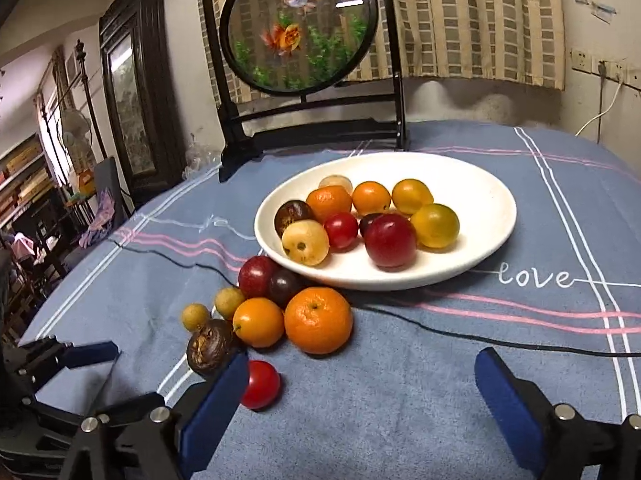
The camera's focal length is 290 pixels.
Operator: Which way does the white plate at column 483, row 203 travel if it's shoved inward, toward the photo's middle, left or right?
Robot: left
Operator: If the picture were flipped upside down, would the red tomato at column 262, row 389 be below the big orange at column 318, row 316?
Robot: no
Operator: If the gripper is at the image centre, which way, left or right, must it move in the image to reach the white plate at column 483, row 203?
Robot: right
